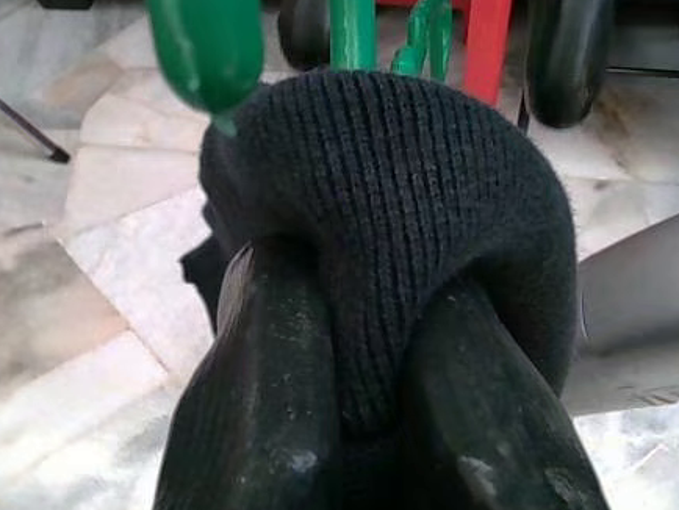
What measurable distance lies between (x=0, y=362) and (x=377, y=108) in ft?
3.406

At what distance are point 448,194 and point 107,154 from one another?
4.051 feet

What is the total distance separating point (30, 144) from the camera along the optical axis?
119.7cm

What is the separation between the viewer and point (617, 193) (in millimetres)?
1161

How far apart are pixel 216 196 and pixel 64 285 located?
40.77 inches

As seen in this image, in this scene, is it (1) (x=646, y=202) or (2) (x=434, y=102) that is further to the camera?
(1) (x=646, y=202)

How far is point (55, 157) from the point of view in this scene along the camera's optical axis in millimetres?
1167

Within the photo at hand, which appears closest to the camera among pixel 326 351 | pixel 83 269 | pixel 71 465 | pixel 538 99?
pixel 326 351

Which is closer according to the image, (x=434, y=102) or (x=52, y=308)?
(x=434, y=102)

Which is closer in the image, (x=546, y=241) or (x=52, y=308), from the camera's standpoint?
(x=546, y=241)

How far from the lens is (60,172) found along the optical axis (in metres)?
1.161

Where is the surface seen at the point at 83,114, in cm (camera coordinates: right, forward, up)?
(-52.8, 125.2, 28.9)

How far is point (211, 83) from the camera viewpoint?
6.5cm

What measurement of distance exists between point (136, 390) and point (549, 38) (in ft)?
2.963

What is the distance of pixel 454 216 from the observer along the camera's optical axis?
0.069 metres

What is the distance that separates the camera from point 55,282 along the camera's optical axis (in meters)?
1.029

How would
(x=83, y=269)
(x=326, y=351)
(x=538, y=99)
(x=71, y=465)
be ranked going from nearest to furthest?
(x=326, y=351) → (x=538, y=99) → (x=71, y=465) → (x=83, y=269)

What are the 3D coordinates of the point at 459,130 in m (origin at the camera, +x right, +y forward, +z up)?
(0.013, 0.070, 0.014)

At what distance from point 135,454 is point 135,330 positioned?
0.197 m

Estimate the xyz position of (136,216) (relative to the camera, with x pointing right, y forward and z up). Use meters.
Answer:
(-0.367, 1.116, 0.069)

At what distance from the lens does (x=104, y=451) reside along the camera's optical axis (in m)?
0.885

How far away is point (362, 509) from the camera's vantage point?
67mm
